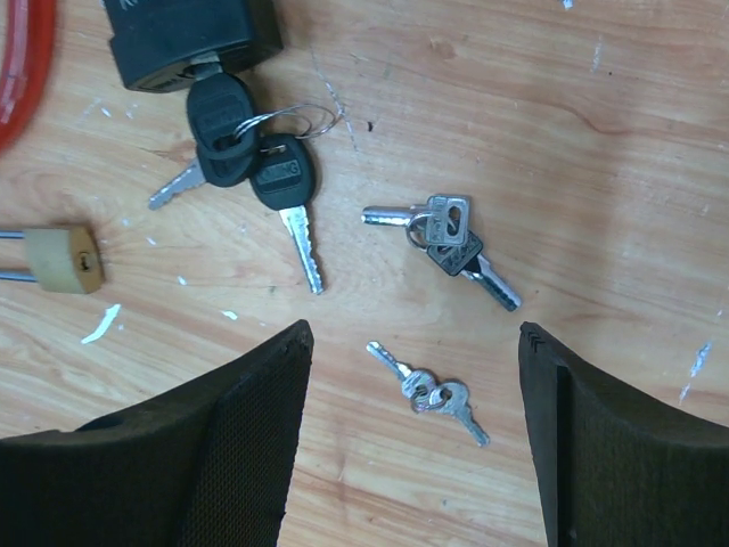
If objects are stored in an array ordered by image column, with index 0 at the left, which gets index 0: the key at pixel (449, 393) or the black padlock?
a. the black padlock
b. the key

a

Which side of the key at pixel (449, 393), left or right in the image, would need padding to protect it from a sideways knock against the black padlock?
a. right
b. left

b

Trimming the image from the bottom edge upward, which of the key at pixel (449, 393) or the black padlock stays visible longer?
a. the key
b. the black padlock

b

